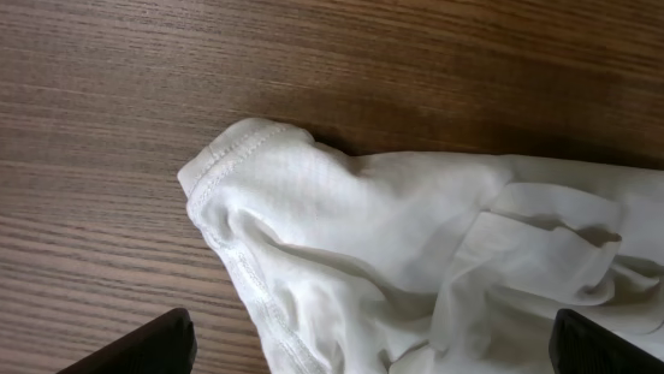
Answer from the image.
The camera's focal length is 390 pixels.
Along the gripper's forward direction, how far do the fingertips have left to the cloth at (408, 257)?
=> 8 cm
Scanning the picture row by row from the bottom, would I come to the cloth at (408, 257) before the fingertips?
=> No
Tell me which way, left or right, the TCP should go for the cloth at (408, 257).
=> Right
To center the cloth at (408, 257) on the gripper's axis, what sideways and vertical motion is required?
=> Right 2 cm and down 4 cm
